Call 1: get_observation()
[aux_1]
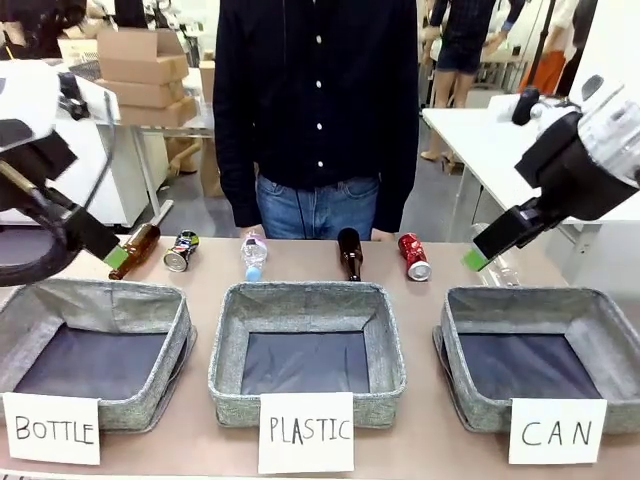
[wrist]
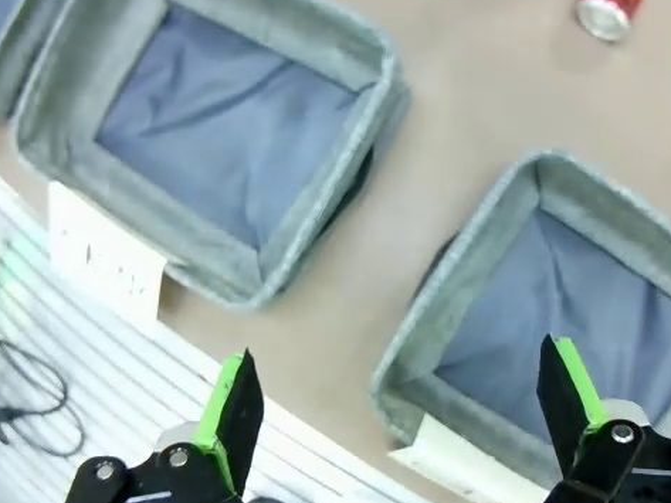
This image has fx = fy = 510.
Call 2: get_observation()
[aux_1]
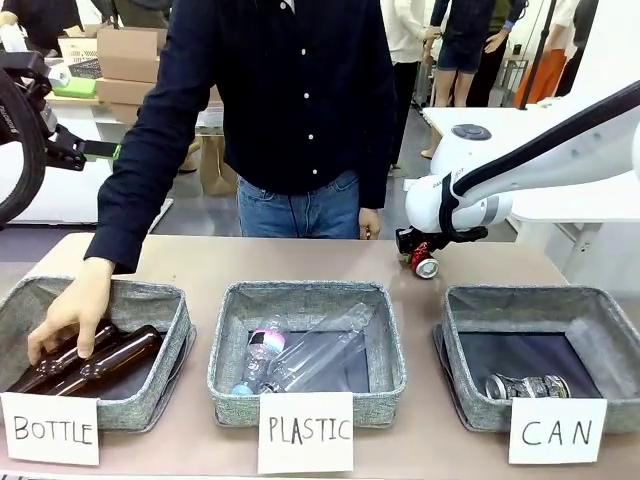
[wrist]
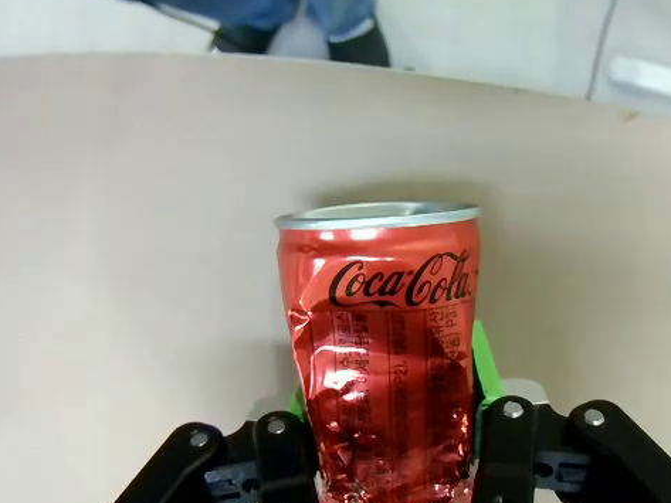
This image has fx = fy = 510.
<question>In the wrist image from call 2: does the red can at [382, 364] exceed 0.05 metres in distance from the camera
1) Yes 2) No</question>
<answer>1</answer>
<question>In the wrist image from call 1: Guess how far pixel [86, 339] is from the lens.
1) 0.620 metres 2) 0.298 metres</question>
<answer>1</answer>
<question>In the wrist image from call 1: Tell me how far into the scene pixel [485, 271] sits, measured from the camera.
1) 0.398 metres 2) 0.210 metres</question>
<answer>1</answer>
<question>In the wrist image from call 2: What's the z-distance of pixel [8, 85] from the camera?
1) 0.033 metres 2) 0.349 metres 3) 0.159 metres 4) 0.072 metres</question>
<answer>3</answer>
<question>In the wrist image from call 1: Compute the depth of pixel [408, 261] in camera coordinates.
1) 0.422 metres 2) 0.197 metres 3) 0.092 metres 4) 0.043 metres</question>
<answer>1</answer>
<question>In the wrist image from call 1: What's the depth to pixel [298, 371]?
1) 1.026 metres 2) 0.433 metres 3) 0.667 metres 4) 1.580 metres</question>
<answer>2</answer>
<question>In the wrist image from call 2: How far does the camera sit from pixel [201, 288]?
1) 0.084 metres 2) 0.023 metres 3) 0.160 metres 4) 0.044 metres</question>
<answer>3</answer>
